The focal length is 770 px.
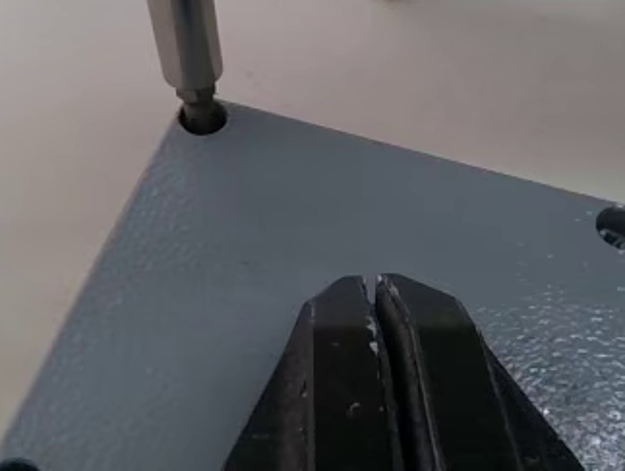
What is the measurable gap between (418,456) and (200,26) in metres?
0.073

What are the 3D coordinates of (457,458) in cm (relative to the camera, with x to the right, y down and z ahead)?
(1.2, 1.9, 6.3)

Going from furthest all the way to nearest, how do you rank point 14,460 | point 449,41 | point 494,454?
point 449,41 > point 14,460 > point 494,454

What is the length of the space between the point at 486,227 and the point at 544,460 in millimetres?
49

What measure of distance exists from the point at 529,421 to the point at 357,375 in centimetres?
1.7

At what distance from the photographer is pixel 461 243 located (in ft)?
0.354

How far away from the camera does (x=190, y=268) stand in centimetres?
10.6

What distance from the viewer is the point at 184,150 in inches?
4.56

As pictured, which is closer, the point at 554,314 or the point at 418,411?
the point at 418,411

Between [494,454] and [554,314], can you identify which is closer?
[494,454]

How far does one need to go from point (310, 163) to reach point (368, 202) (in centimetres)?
1.1

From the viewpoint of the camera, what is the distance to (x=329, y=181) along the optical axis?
0.116 meters

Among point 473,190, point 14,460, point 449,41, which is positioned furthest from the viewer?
point 449,41

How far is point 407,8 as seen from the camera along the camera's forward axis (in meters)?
0.217

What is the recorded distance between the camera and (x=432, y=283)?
0.104 meters

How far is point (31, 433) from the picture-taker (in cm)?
9.2

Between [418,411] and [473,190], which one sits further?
[473,190]

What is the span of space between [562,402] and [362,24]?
14.3 centimetres

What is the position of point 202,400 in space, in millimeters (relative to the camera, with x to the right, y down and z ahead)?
(-14, 21, 95)

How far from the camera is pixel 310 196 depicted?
0.374 ft

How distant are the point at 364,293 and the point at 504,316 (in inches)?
0.79

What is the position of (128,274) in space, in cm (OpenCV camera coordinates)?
(-2.5, 0.5, 10.5)

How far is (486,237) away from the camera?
10.9 cm
